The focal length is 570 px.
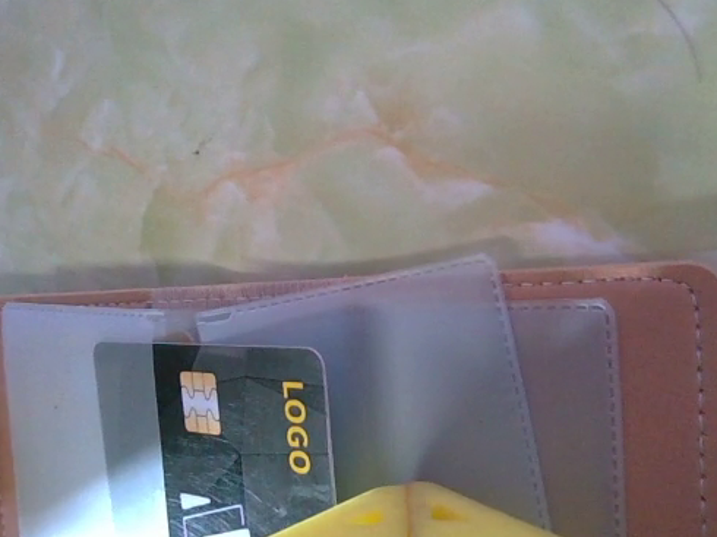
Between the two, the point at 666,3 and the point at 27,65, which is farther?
the point at 27,65

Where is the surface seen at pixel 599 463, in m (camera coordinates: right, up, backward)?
(0.037, -0.030, -0.084)

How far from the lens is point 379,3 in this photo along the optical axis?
0.101 meters

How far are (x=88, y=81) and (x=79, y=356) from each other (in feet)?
0.204

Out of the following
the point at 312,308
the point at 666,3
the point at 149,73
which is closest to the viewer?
the point at 666,3

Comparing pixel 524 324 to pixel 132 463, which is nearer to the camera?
pixel 524 324

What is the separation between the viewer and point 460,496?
0.082 metres

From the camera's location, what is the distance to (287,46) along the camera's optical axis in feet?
0.361

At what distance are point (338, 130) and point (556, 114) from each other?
1.52 inches

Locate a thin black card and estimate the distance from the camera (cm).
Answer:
(239, 449), 10.9 cm

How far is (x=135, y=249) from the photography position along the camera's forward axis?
0.128 metres

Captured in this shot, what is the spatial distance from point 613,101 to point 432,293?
41mm

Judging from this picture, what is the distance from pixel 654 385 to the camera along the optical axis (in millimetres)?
80

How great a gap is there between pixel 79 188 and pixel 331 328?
0.244ft

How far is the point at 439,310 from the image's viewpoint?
3.72 inches

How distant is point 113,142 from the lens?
131mm

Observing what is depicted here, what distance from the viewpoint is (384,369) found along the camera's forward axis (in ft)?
0.322

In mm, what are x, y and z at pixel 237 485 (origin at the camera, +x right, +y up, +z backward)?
(-23, -42, -109)
